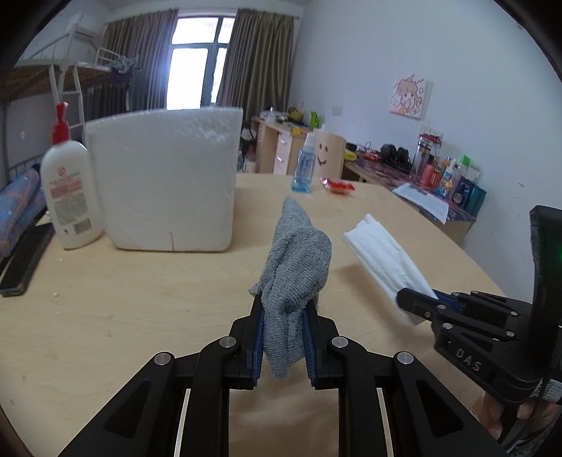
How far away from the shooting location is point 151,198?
7.54 inches

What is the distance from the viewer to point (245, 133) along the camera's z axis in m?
2.68

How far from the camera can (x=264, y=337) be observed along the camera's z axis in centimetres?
9.6

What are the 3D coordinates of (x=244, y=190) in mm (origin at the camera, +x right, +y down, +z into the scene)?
(-76, -108, 418)

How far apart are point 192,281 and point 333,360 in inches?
6.99

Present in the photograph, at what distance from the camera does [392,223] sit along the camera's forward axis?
1.371 feet

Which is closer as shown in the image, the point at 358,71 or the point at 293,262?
the point at 293,262

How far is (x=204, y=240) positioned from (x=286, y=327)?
174 millimetres

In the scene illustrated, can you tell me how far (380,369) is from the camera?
64 millimetres

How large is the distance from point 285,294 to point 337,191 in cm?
43.5

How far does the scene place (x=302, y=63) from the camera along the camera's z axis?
93.12 inches

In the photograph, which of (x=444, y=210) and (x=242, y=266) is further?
(x=444, y=210)

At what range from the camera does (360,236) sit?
0.22 metres

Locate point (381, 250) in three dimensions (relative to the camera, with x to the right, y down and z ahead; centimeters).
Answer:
(9.8, 0.6, 19.9)

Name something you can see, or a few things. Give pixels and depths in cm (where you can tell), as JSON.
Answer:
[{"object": "grey sock", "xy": [295, 274], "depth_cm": 10.0}, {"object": "lotion bottle", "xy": [69, 190]}, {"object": "white foam box", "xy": [164, 179], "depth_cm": 18.4}, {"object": "wooden worktop", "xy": [140, 316], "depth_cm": 15.9}]

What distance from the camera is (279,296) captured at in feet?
0.32

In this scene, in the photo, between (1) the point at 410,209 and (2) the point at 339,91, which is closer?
(1) the point at 410,209

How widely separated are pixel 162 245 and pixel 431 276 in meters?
0.39
